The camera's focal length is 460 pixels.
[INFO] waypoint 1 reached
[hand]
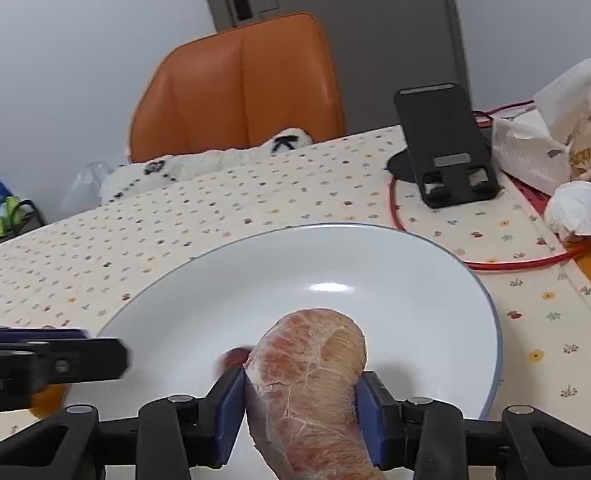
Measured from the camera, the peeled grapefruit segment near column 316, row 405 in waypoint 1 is 12.0 cm away.
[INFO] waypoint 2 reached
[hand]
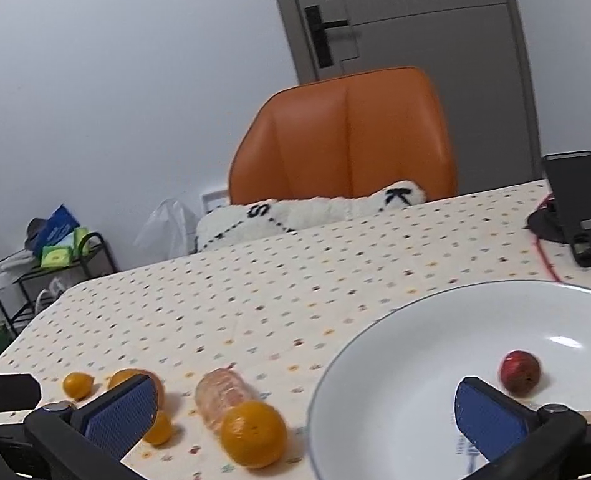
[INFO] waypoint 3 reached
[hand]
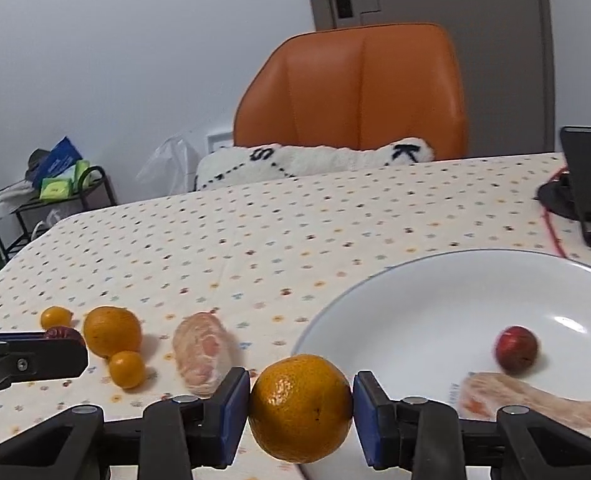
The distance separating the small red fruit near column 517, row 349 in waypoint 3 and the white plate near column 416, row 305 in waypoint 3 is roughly 7.1 cm.
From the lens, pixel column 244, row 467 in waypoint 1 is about 18.6 cm away.
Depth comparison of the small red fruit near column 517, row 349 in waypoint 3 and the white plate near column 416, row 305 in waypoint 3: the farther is the white plate.
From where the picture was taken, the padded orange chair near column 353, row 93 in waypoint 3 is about 85.2 cm away.
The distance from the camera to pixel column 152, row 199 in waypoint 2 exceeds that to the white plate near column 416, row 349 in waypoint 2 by 163.2 cm.
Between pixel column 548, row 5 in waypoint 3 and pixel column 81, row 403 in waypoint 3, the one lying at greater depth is pixel column 548, row 5 in waypoint 3.
